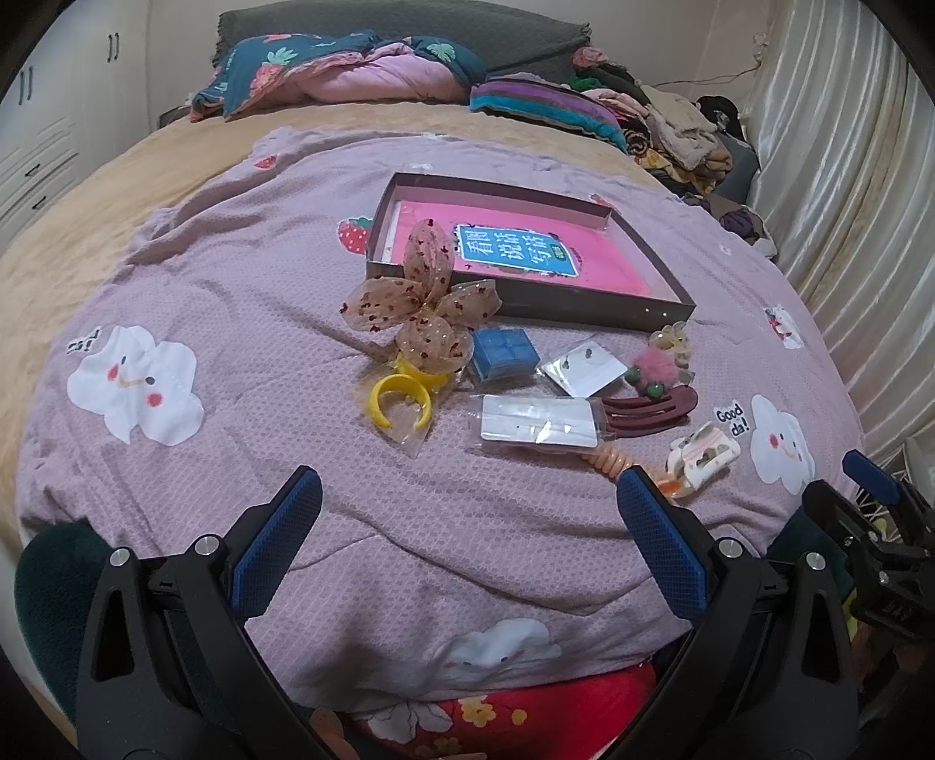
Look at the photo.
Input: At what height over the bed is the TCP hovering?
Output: 66 millimeters
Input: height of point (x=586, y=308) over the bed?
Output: 18 millimeters
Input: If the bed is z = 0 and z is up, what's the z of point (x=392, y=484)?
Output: 0 millimeters
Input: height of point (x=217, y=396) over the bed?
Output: 0 millimeters
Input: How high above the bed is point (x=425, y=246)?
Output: 59 millimeters
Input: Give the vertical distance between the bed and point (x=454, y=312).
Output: 33 millimeters
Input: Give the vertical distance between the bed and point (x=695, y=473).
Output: 18 millimeters
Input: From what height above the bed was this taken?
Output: 187 millimeters
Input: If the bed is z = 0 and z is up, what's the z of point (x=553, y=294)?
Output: 28 millimeters
